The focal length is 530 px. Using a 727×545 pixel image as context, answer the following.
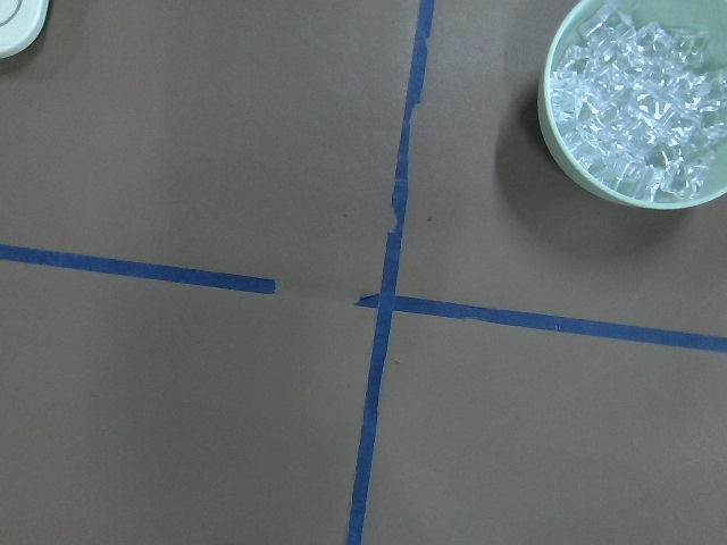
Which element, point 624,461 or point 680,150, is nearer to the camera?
point 680,150

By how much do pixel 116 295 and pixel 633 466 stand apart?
35.1 cm

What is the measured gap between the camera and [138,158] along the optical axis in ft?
1.106

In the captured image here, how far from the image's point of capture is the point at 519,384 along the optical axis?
13.41 inches

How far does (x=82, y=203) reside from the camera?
0.335 metres

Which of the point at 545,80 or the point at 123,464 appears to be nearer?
the point at 545,80

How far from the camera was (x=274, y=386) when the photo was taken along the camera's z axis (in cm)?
33.5

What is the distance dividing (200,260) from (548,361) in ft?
0.767

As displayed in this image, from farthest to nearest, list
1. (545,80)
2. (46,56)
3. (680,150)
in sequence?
(46,56), (680,150), (545,80)

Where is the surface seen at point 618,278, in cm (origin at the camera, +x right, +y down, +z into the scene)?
(16.7, 0.5, 34.6)

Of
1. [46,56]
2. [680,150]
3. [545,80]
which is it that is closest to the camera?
[545,80]

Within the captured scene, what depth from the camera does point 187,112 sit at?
0.340 metres

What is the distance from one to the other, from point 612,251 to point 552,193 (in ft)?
0.181

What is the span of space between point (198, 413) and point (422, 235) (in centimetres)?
18.3

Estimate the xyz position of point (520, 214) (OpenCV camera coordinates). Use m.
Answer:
(0.102, -0.037, 0.345)

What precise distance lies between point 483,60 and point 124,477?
1.162 feet

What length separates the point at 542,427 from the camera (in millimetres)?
340

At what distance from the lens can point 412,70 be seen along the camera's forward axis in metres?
0.346

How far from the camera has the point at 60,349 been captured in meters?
0.331

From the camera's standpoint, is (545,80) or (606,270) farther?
(606,270)

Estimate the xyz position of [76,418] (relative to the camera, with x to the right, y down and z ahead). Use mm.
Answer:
(-181, 93, 329)

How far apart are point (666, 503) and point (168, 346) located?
0.337 m

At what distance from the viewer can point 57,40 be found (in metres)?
0.338
